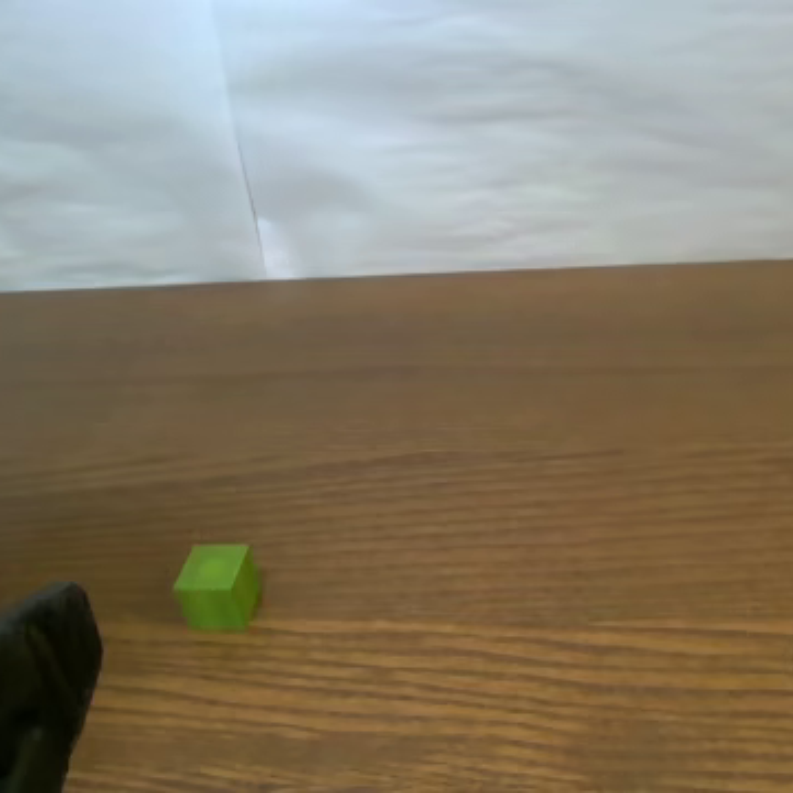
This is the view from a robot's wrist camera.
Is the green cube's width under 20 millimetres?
Nope.
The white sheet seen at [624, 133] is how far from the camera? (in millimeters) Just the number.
562
